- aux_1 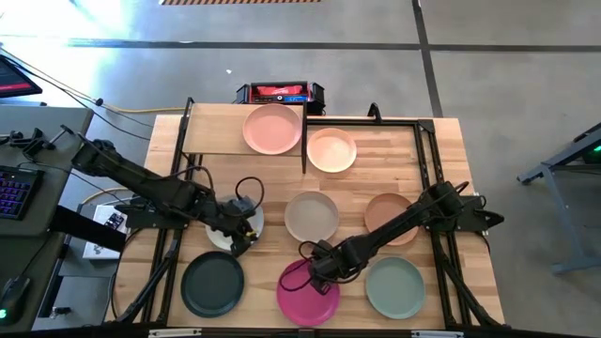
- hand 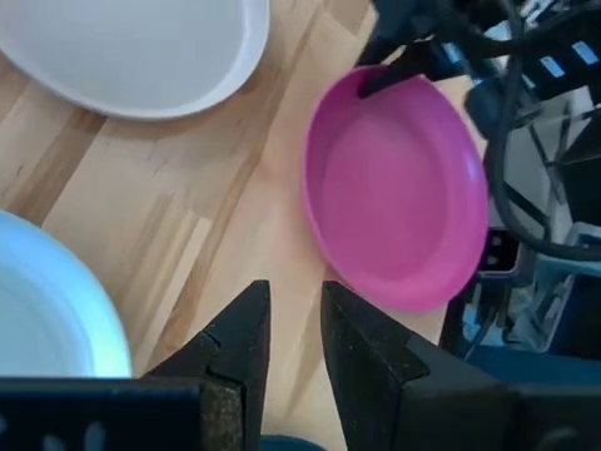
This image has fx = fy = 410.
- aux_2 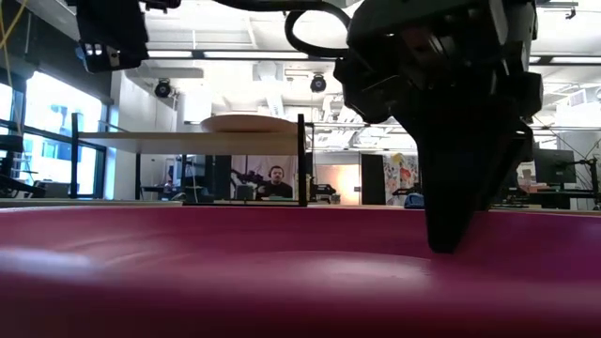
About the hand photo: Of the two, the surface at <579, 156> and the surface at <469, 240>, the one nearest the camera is the surface at <469, 240>.
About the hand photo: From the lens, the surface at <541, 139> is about 219 cm away.
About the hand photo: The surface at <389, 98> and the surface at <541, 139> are 219 cm apart.
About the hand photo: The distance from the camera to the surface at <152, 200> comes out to 25 cm.
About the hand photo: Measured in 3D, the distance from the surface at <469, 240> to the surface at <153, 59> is 29 cm.
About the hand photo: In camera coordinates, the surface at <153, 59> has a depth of 26 cm.
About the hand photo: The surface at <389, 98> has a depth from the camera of 36 cm.
